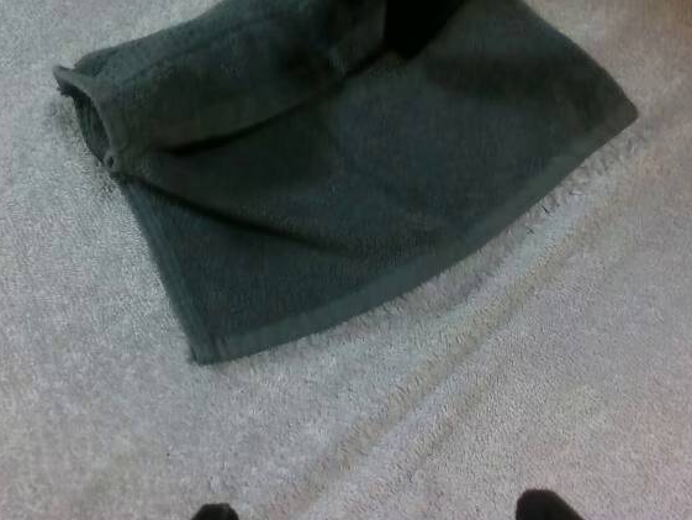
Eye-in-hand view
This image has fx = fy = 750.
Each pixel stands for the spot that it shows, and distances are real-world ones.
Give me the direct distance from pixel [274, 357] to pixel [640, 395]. 17.0 cm
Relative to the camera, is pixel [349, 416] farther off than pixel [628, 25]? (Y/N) N
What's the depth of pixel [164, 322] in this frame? 32.8 cm
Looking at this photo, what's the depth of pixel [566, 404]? 34.2 cm
